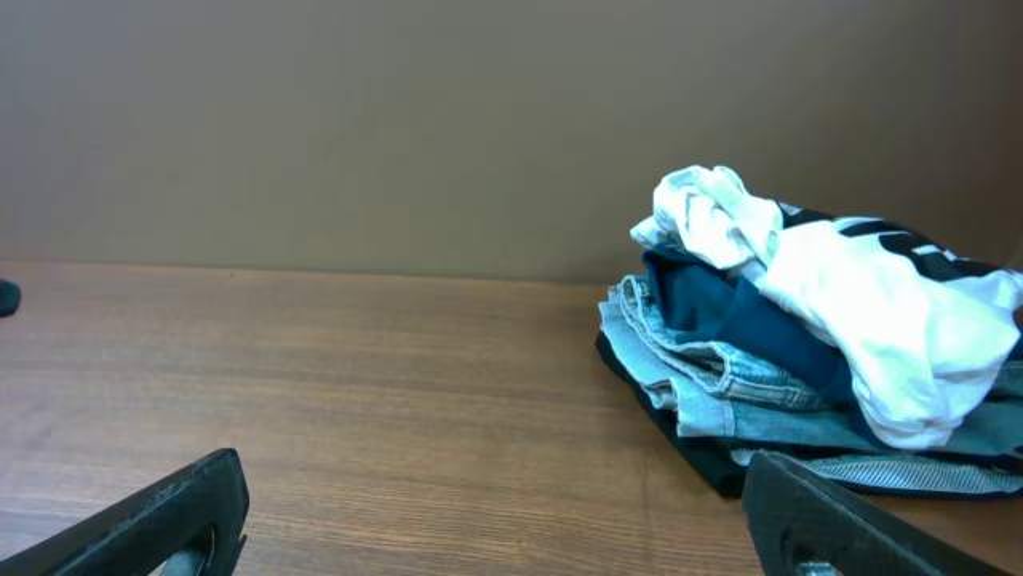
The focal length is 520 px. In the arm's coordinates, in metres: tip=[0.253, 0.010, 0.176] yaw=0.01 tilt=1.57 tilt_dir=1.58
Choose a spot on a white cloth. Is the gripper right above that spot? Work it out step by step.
White cloth: at (924, 333)
Where the gripper would land: below the picture
Gap right in the picture ~ 0.234 m
Gap up in the picture ~ 0.180 m
Picture right, in the arm's axes = (cos(yaw), sin(yaw)) = (cos(0.01), sin(0.01)) = (1.000, 0.010)
Picture up, in the arm's axes = (-sin(yaw), cos(yaw)) = (-0.010, 1.000)
Move = gap right * picture right + gap up * picture up = 0.234 * (1.000, 0.010) + 0.180 * (-0.010, 1.000) = (0.232, 0.182) m
Target = tip + move = (0.253, 0.010) + (0.232, 0.182) = (0.485, 0.192) m
Length of the move = sqrt(0.232**2 + 0.182**2) = 0.295 m
Lined up (within 0.02 m)? 0.295 >= 0.02, so no
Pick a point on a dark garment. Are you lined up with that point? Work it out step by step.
Dark garment: at (712, 304)
Where the gripper would land: below the picture
Gap right in the picture ~ 0.148 m
Gap up in the picture ~ 0.263 m
Picture right, in the arm's axes = (cos(yaw), sin(yaw)) = (cos(0.01), sin(0.01)) = (1.000, 0.010)
Picture up, in the arm's axes = (-sin(yaw), cos(yaw)) = (-0.010, 1.000)
Move = gap right * picture right + gap up * picture up = 0.148 * (1.000, 0.010) + 0.263 * (-0.010, 1.000) = (0.145, 0.264) m
Target = tip + move = (0.253, 0.010) + (0.145, 0.264) = (0.398, 0.274) m
Length of the move = sqrt(0.145**2 + 0.264**2) = 0.301 m
Lined up (within 0.02 m)? 0.301 >= 0.02, so no
